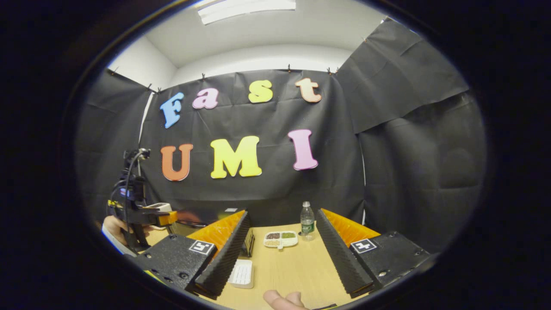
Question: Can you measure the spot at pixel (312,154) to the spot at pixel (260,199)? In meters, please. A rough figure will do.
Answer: About 0.48 m.

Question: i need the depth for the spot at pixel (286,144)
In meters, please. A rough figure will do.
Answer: About 0.90 m.

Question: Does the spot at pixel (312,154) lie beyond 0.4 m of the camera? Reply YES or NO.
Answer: YES.

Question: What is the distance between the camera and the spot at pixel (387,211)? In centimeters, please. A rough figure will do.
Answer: About 56 cm.

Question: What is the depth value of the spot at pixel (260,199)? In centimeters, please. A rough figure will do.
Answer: About 86 cm.

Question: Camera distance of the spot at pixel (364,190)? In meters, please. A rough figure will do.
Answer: About 0.82 m.

